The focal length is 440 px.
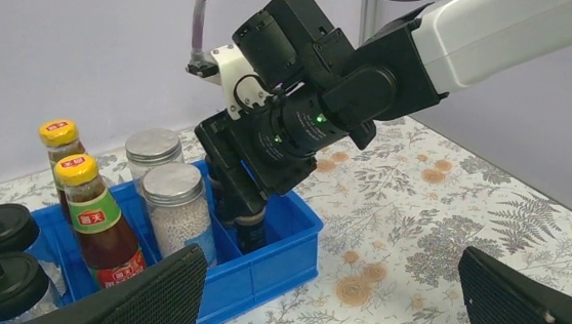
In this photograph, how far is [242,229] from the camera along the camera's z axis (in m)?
0.52

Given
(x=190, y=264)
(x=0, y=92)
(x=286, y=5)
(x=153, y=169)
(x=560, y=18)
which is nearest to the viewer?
(x=190, y=264)

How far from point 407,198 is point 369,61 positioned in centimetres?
38.7

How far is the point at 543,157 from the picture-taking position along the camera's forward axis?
2.367 feet

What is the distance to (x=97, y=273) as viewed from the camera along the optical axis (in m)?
0.45

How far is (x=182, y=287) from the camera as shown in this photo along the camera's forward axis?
0.424ft

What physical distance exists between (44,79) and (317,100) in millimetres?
530

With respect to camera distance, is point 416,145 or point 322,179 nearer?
point 322,179

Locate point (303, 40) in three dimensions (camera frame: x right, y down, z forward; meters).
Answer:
(0.015, -0.093, 0.348)

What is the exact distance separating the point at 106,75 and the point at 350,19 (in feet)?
1.67

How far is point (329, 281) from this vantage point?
533 millimetres

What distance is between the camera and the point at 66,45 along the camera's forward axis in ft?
2.32

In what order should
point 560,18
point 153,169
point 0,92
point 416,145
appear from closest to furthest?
point 560,18 < point 153,169 < point 0,92 < point 416,145

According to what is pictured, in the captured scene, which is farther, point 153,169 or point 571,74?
point 571,74

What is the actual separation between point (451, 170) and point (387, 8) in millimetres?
402

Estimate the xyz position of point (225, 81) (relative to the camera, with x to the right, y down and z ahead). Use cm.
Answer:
(-5.5, -7.5, 43.1)

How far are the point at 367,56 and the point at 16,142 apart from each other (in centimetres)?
62.9

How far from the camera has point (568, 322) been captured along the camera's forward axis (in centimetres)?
7.6

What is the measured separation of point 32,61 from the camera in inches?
27.33

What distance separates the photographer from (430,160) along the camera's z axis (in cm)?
74.5

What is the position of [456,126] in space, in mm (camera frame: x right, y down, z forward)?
(347, -73, 868)

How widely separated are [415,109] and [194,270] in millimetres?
225

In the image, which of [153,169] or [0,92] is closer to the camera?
[153,169]
